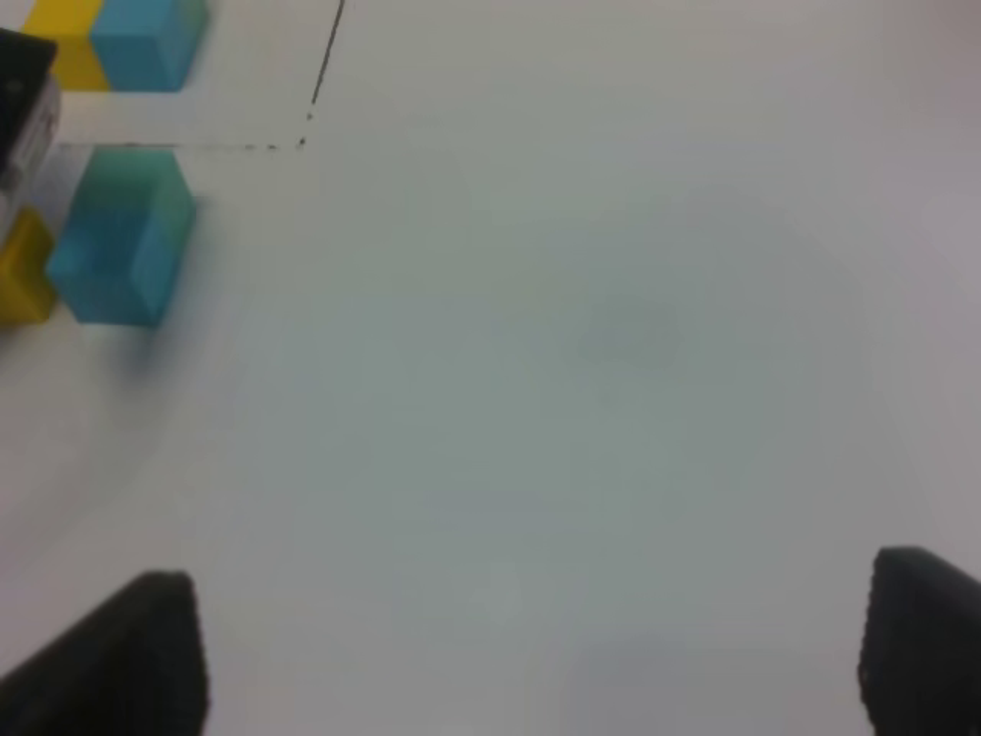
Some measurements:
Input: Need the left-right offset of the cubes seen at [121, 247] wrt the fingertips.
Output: left by 16.0cm
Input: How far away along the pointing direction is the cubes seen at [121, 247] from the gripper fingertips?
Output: about 31.7cm
